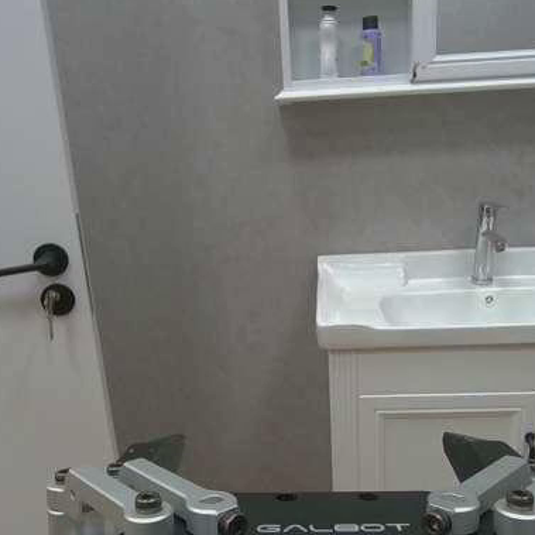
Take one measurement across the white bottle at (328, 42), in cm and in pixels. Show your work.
Physical size ~ 15.2 cm
Endpoints: (327, 6), (329, 78)
Size in pixels = sqrt((329 - 327)**2 + (78 - 6)**2) = 72 px
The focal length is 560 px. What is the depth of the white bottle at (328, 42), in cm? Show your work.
Depth = focal length * physical size / size in pixels = 560 * 15.2 / 72 = 118.2 cm
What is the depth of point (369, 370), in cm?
99.7
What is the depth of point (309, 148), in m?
1.328
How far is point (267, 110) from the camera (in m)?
1.307
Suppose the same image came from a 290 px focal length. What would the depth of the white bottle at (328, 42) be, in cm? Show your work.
Depth = focal length * physical size / size in pixels = 290 * 15.2 / 72 = 61.2 cm
